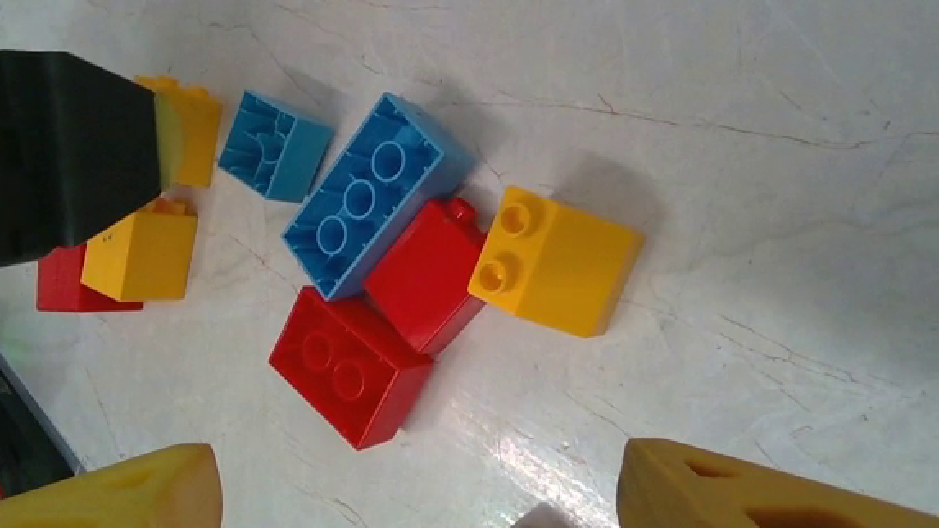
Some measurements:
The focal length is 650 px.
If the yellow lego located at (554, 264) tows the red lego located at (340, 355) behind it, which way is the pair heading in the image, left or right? right
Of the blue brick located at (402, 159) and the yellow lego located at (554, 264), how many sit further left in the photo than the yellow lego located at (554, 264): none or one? one
